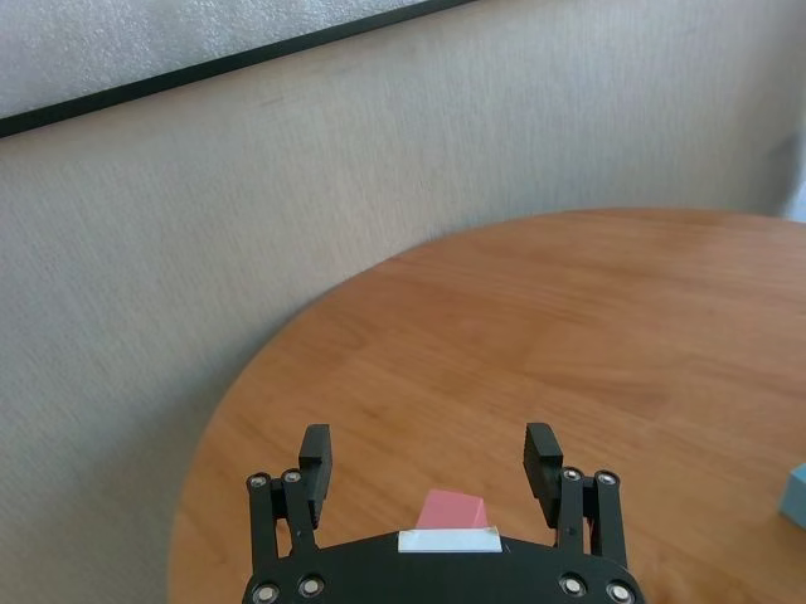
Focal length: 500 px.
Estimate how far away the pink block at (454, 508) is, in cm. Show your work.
Real span ≈ 3.3 cm
Endpoints: (422, 508), (485, 508)
Apparent span = 485 - 422 = 63 px
Depth = focal length × real span / apparent span = 500 × 3.3 / 63 = 26.2 cm
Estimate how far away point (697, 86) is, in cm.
79.6
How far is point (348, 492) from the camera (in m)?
0.320
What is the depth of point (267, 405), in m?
0.412
